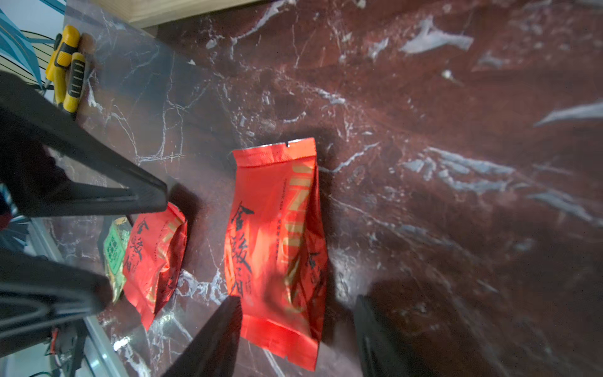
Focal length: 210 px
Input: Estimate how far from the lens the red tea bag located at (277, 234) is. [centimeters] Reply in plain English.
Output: The red tea bag located at (277, 234) appears at a camera distance of 10.0 centimeters.
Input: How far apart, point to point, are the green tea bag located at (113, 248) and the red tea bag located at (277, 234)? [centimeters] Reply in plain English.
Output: The real-world distance between the green tea bag located at (113, 248) and the red tea bag located at (277, 234) is approximately 24.1 centimeters.
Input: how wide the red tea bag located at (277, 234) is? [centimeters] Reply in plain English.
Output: The red tea bag located at (277, 234) is roughly 5.8 centimeters across.
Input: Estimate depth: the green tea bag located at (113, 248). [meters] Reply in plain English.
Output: In camera coordinates, the green tea bag located at (113, 248) has a depth of 0.235 meters.
